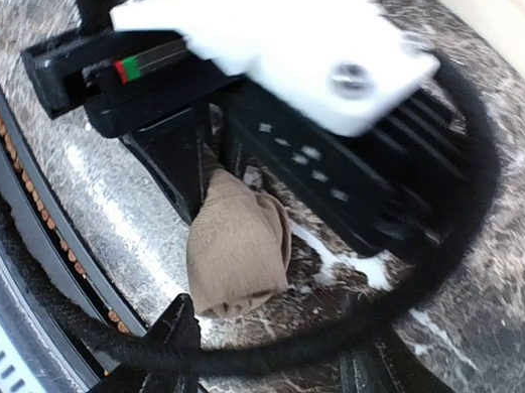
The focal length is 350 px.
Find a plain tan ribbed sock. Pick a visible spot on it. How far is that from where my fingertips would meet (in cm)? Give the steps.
Where the fingertips would meet: at (269, 326), depth: about 9.4 cm
Plain tan ribbed sock: at (240, 232), depth: about 13.4 cm
Forward = object depth - fingertip depth = 13.4 - 9.4 = 4.0 cm
Right of the fingertips: about -1.1 cm
Down from the fingertips: about -2.0 cm
Straight-line distance = sqrt(forward^2 + right^2 + down^2) = sqrt(4.0^2 + (-1.1)^2 + (-2.0)^2) = 4.6 cm
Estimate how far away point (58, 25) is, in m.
0.212
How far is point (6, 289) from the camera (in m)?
0.160
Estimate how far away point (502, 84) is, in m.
0.205
